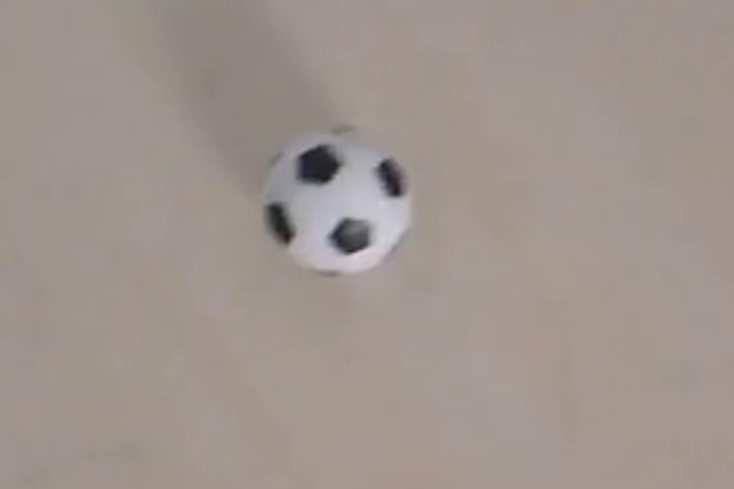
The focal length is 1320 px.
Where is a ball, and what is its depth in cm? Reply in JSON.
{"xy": [337, 197], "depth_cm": 29.9}
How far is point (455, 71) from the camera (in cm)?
34.4
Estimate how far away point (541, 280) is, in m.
0.327
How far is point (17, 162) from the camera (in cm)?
33.9
